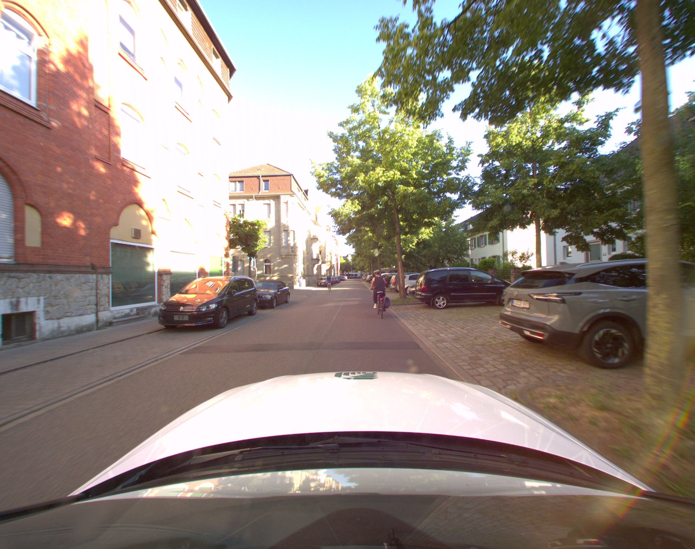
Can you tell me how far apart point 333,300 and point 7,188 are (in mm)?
12898

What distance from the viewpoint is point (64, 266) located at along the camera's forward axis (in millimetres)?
6873

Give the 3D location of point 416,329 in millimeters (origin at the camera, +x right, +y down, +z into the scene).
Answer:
(1779, 1565, 7277)

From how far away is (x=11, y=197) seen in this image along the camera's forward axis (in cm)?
601

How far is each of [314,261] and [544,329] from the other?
41695 mm

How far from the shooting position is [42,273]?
6.35 m

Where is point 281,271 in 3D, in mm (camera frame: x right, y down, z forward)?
(-8985, -208, 33185)

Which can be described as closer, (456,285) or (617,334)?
(617,334)

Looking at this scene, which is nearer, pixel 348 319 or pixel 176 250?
pixel 348 319

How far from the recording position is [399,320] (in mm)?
8904

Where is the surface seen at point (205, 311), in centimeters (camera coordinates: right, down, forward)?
(-432, 110, 765)

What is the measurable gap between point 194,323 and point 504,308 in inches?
318

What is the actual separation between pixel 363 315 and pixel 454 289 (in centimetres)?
423

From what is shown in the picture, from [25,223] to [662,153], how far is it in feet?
36.4

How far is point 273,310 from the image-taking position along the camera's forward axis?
12682 mm

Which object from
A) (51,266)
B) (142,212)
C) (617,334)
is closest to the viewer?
(617,334)

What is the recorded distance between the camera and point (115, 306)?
8.66 meters

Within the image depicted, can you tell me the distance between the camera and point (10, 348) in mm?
5686

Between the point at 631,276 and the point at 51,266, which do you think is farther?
the point at 51,266

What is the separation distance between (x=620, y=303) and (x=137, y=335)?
34.5ft

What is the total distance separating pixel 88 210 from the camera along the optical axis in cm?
754

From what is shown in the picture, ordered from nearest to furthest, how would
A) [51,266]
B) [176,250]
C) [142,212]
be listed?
[51,266], [142,212], [176,250]

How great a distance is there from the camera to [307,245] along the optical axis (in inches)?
1663
